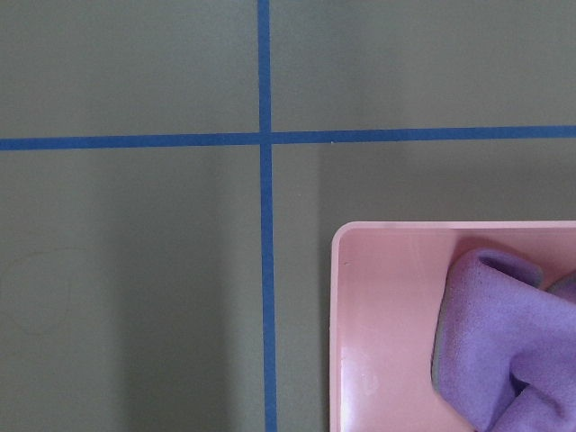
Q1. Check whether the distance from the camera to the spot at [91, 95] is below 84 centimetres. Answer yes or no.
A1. Yes.

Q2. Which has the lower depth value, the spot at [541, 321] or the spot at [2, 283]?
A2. The spot at [541, 321].

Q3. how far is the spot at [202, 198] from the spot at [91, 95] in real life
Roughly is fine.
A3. Around 13 centimetres.

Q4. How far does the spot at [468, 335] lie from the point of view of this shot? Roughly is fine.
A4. Around 32 centimetres.

